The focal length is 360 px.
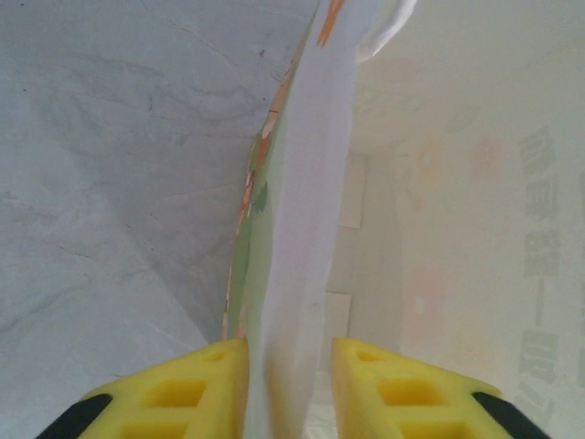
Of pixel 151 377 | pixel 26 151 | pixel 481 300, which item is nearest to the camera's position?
pixel 151 377

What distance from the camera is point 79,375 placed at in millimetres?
286

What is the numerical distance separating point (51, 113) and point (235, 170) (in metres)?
0.159

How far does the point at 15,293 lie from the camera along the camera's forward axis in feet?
0.925

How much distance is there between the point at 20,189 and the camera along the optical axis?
0.947ft

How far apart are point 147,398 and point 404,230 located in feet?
0.830

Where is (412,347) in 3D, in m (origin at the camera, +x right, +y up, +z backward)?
(0.094, -0.095, -0.267)

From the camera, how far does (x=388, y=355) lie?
0.256ft

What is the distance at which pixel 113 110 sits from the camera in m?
0.308

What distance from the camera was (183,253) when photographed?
31.0cm

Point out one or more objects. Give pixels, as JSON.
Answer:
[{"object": "white flower-print paper bag", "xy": [294, 229]}]

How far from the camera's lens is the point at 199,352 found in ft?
0.262

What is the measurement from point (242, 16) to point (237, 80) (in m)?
0.063

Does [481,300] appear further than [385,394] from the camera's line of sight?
Yes

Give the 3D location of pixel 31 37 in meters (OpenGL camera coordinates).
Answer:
(-0.215, 0.154, -0.299)

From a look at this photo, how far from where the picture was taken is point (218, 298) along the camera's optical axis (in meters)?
0.313

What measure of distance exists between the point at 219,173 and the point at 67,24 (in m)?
0.181

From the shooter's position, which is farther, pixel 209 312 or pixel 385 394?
pixel 209 312
